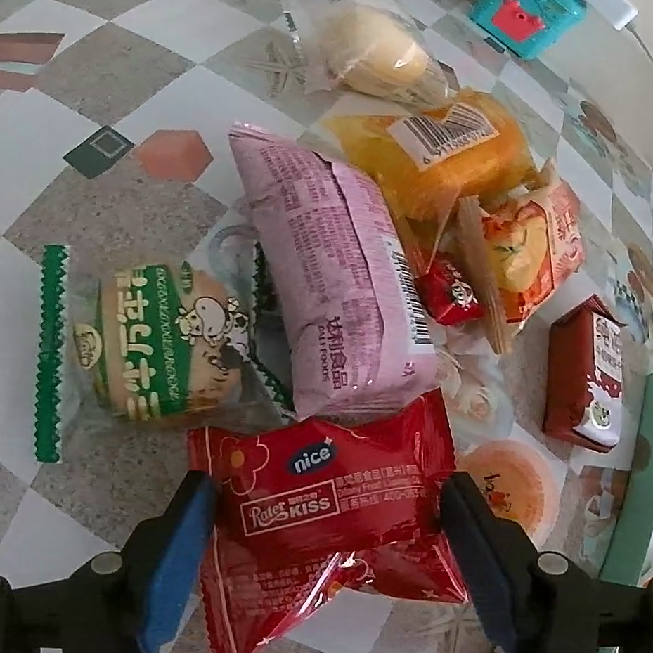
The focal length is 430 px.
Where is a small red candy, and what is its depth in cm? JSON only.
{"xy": [453, 301], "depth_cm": 16.7}
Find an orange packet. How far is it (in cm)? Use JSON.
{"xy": [439, 160], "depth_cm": 15.3}
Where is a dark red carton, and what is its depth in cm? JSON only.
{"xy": [587, 378], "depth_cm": 17.6}
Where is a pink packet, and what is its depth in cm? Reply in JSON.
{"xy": [334, 280], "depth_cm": 12.1}
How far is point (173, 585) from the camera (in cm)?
7.6
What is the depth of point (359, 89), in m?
0.19
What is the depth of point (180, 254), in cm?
14.7
